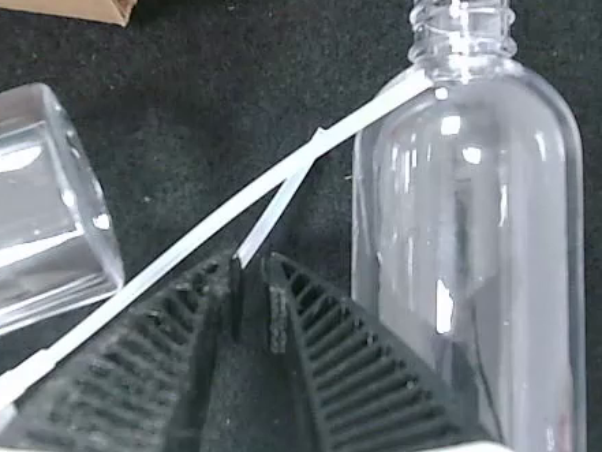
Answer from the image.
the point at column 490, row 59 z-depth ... 14.1 centimeters.
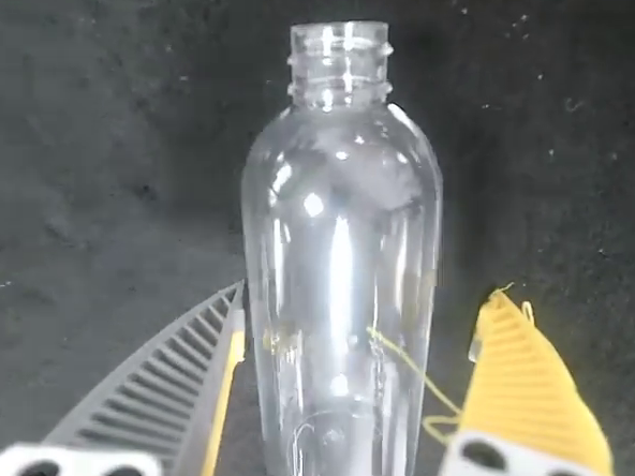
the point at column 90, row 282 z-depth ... 13.7 centimeters.
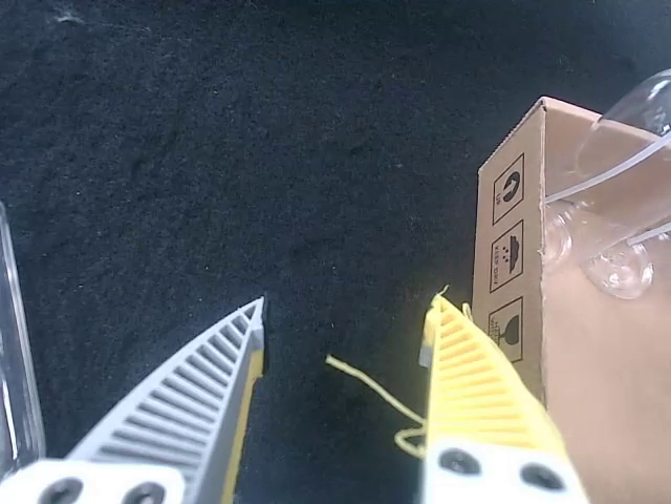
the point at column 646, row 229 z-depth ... 22.5 centimeters.
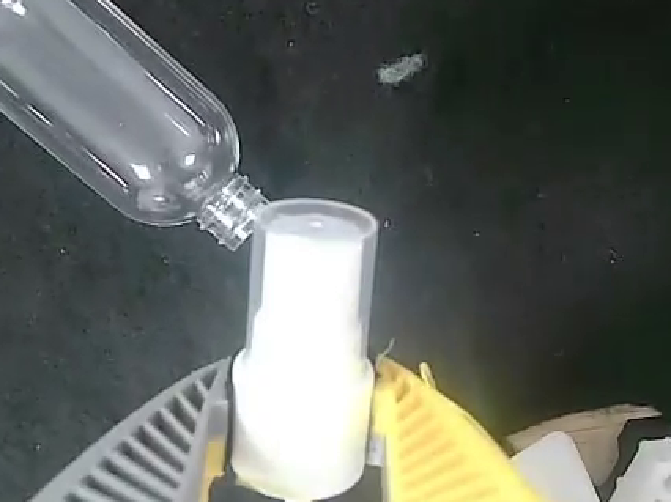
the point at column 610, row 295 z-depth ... 22.4 centimeters.
